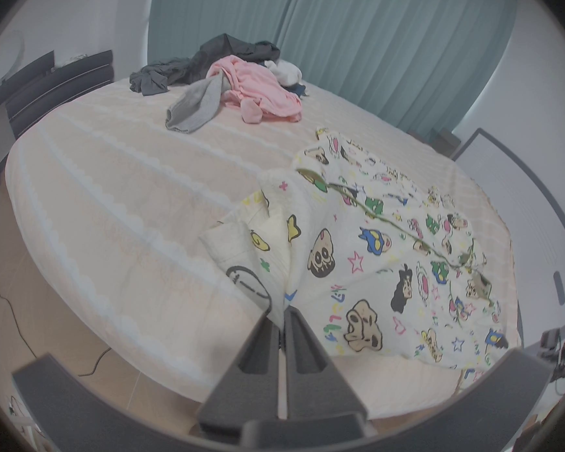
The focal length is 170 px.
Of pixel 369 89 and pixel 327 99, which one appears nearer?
pixel 327 99

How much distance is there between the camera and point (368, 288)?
0.144 metres

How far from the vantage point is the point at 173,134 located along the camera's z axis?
0.740 feet

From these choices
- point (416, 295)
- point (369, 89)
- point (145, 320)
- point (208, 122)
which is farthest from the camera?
point (369, 89)

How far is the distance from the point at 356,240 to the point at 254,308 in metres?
0.127

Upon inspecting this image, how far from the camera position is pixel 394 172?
367 mm

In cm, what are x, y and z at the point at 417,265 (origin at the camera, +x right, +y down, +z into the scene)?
(18.7, 5.6, 19.3)

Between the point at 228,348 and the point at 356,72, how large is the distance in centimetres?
168.7

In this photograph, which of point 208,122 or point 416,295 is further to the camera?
point 208,122

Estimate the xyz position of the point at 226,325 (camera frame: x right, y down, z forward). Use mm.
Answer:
(-43, 78, 116)

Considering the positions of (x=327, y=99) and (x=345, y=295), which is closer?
(x=345, y=295)

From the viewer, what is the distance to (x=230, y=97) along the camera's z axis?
324mm

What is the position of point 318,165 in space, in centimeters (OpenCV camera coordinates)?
(5.1, -8.5, 22.5)

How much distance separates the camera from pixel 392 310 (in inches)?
5.53

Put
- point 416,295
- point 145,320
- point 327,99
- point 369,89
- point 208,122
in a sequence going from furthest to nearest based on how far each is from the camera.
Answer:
point 369,89 → point 327,99 → point 208,122 → point 416,295 → point 145,320

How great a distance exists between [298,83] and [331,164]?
0.430 meters

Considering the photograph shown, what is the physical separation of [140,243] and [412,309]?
293mm

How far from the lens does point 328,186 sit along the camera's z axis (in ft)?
0.674

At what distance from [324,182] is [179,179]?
0.179 m

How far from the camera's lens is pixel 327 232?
161 millimetres

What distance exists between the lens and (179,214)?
15.5 cm

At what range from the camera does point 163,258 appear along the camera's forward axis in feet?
0.417

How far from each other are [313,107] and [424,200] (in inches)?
18.45
